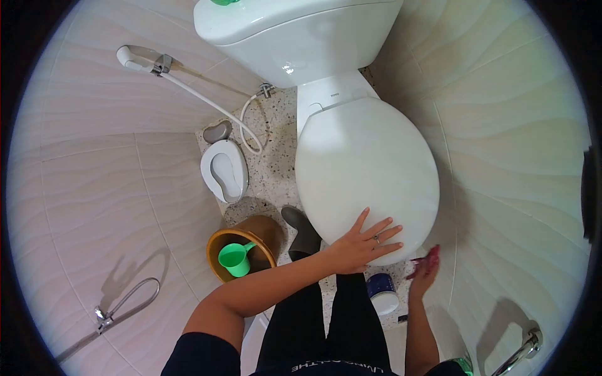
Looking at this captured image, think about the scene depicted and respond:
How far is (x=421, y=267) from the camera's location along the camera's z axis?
450mm

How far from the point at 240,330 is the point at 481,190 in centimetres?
55.9

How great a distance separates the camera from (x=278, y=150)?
0.966 metres

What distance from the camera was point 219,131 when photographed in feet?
3.164

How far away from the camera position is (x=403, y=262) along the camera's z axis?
1.000m

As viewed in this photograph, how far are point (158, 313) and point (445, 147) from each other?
3.717ft

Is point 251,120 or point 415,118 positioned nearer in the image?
point 415,118

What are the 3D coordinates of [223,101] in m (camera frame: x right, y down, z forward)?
(-0.371, -0.438, 0.774)

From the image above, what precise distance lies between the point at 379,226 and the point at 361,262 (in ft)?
0.269

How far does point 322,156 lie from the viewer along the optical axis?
469 mm

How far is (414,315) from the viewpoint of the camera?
35.7cm

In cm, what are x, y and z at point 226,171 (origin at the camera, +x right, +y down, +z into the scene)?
(-41.0, -12.6, 98.5)

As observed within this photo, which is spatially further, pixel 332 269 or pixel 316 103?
pixel 316 103

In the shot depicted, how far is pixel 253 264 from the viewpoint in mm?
926

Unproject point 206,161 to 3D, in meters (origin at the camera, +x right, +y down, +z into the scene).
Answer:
(-0.545, -0.192, 0.996)

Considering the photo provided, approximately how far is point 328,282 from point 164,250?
0.907m

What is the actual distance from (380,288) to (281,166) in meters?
0.844

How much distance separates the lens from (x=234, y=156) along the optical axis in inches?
37.97

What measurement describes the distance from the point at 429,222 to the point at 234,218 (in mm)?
1004

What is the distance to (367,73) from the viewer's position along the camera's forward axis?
0.785 metres

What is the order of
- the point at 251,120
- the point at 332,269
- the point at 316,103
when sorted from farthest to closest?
the point at 251,120 → the point at 316,103 → the point at 332,269

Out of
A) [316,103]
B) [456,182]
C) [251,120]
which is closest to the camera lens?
[456,182]
